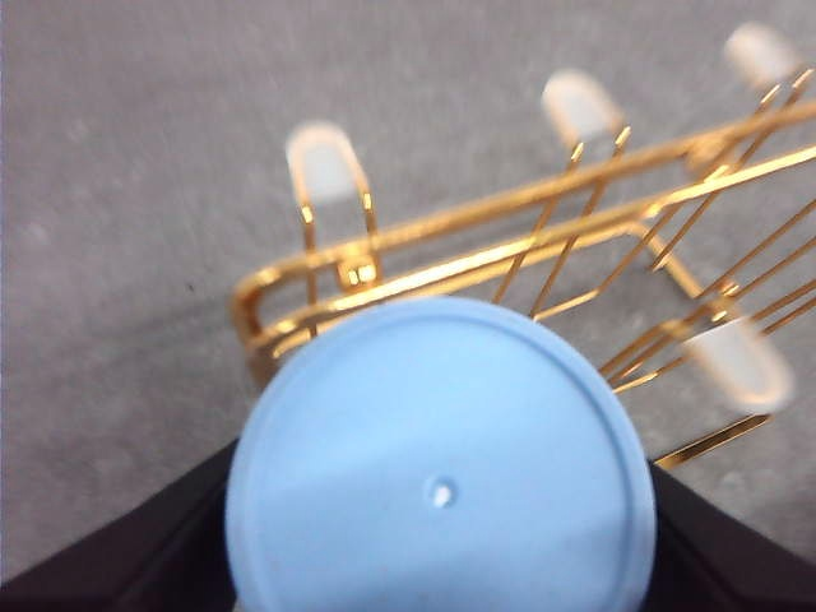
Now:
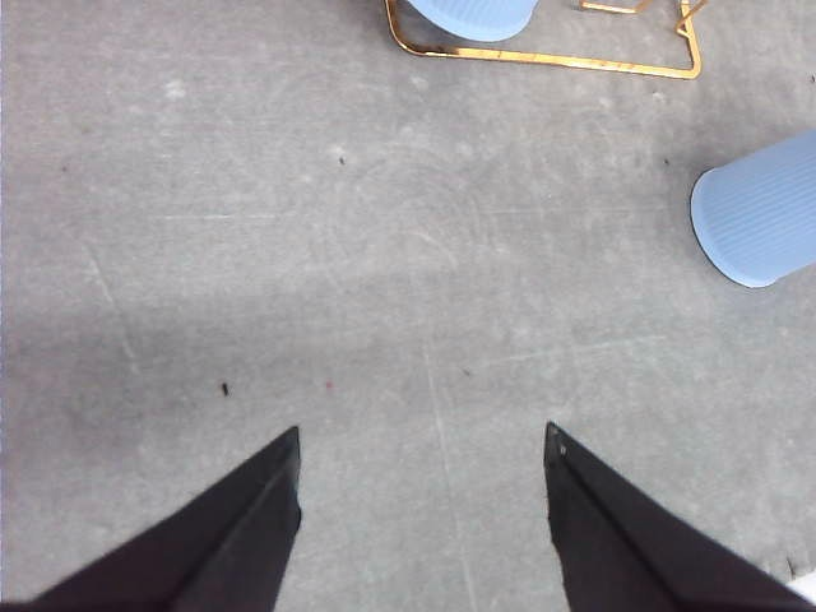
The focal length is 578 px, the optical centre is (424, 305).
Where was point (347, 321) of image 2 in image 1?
out of view
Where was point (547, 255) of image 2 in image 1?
out of view
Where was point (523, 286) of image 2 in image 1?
out of view
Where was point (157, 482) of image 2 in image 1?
out of view
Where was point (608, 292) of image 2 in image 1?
out of view
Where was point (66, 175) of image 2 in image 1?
out of view
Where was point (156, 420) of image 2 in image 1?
out of view
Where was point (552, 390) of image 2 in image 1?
out of view
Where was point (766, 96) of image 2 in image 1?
out of view
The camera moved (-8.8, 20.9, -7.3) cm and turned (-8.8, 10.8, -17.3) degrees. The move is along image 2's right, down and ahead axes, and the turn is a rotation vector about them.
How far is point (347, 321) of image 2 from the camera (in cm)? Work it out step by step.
Match in image 1: out of view, so can't triangulate
Estimated depth ≈ 27.0 cm
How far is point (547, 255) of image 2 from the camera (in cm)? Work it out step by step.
Match in image 1: out of view, so can't triangulate
Estimated depth ≈ 32.3 cm
